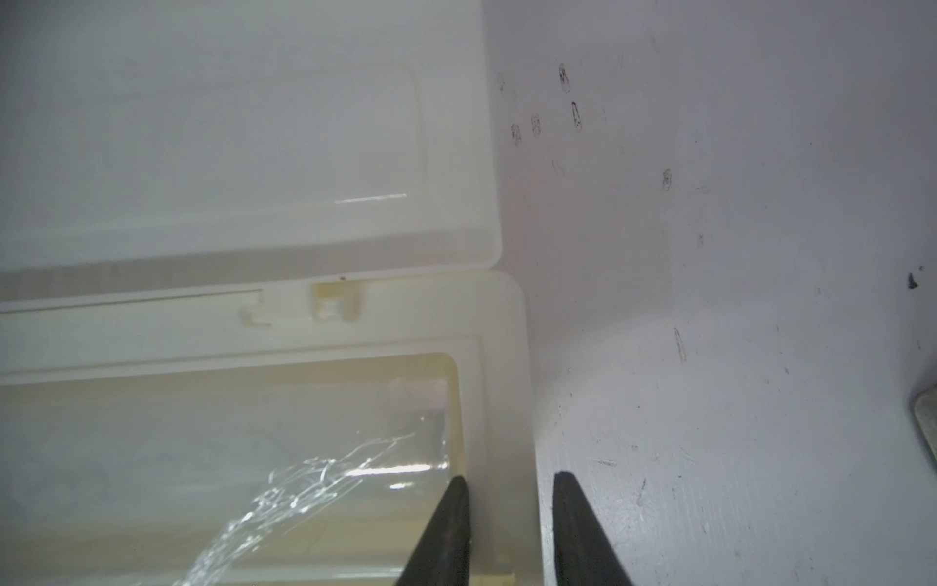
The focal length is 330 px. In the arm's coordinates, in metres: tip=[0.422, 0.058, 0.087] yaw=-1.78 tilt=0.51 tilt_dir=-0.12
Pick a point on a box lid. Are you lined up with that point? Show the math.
Box lid: at (144, 167)
Going straight down, the gripper lands at: (495, 489)
Offset right in the picture ≈ -0.118 m
Offset up in the picture ≈ 0.092 m
Picture right, in the arm's axes = (cos(yaw), sin(yaw)) = (cos(-1.78), sin(-1.78)) = (-0.208, -0.978)
Picture up, in the arm's axes = (-sin(yaw), cos(yaw)) = (0.978, -0.208)
Move = offset right · picture right + offset up · picture up = -0.118 · (-0.208, -0.978) + 0.092 · (0.978, -0.208) = (0.115, 0.096) m
Target = tip + move = (0.422, 0.058) + (0.115, 0.096) = (0.537, 0.154) m
Distance to move = √(0.115² + 0.096²) = 0.150 m
Lined up (within 0.02 m)? 0.150 ≥ 0.02, so no
